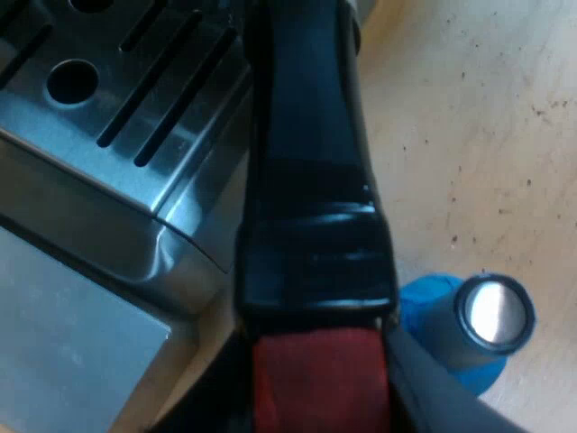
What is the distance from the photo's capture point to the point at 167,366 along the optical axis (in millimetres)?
197

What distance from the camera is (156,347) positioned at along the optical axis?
0.18 m

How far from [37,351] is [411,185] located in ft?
0.54

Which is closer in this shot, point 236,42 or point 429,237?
point 236,42

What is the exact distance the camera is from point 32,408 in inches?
6.88

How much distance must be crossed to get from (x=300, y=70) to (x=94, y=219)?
11.5cm

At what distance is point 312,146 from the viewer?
94 millimetres

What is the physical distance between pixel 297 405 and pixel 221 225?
0.424 ft

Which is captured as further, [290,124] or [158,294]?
[158,294]

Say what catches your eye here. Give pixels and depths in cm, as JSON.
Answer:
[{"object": "brushed steel espresso machine", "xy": [90, 207], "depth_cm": 18.9}, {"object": "pale worktop", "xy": [469, 135], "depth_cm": 25.9}]

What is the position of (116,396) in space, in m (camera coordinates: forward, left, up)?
(0.176, 0.057, -0.053)

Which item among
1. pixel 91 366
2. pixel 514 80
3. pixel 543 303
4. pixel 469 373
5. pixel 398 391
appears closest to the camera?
pixel 398 391

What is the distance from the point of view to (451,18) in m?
0.28

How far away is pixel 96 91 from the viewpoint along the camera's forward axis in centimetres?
20.2

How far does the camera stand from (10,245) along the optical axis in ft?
0.63

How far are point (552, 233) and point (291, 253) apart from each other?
7.67 inches

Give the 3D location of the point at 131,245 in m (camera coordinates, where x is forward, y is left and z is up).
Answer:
(0.186, 0.056, -0.005)

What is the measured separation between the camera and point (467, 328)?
0.16m
